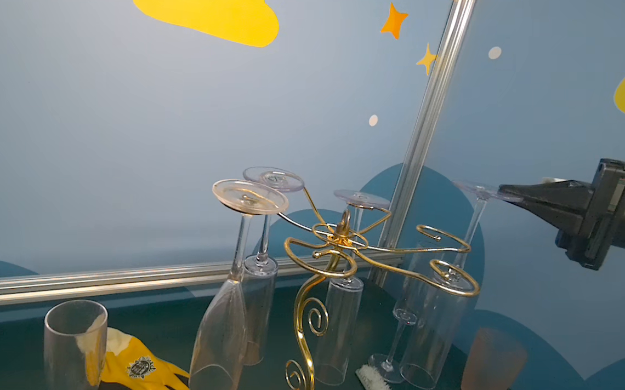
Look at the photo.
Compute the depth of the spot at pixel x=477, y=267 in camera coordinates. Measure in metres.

0.89 m

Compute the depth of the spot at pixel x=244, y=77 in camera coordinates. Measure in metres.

0.66 m

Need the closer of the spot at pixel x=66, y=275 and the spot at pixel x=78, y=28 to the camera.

The spot at pixel x=78, y=28

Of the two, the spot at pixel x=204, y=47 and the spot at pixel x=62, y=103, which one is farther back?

The spot at pixel x=204, y=47

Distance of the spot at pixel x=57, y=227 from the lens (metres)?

0.55 m

